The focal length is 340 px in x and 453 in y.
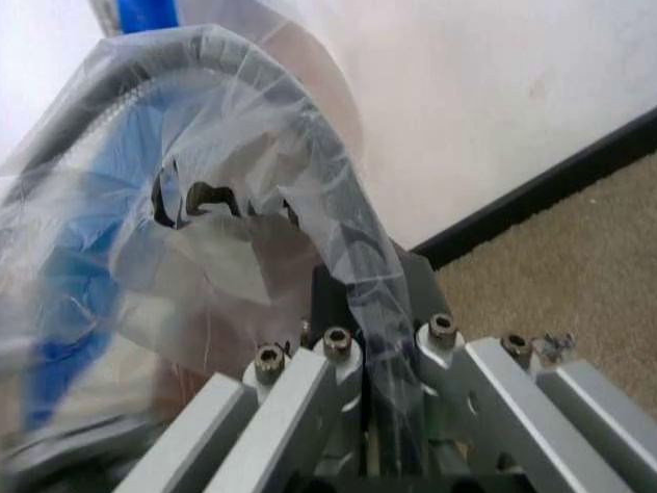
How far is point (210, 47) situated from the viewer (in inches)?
4.82

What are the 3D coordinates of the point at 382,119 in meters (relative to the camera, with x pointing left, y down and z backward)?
(-0.066, -0.117, -0.417)

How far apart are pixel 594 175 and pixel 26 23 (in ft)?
2.297

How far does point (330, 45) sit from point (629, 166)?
446 mm

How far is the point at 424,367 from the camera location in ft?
0.306

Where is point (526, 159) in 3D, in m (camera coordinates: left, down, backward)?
(-0.275, -0.090, -0.469)

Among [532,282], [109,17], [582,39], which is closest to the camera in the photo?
[109,17]

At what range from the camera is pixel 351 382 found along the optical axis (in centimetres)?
8.9

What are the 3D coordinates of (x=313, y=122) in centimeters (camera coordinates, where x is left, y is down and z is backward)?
(0.5, -3.1, -11.4)

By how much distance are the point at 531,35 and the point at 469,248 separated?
0.233 meters

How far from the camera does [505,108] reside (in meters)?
0.427

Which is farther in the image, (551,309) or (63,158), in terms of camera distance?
(551,309)

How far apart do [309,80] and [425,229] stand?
0.798 ft

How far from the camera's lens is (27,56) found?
13.41 inches

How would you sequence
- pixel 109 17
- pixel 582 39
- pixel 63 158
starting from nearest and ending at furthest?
pixel 63 158, pixel 109 17, pixel 582 39

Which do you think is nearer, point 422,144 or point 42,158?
point 42,158

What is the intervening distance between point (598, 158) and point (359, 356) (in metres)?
0.543

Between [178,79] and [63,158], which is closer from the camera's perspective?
[178,79]

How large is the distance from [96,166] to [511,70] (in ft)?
1.417

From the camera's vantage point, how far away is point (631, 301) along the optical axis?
402 millimetres

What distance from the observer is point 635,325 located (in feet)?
1.273

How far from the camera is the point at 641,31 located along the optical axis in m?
0.399

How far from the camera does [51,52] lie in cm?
34.1
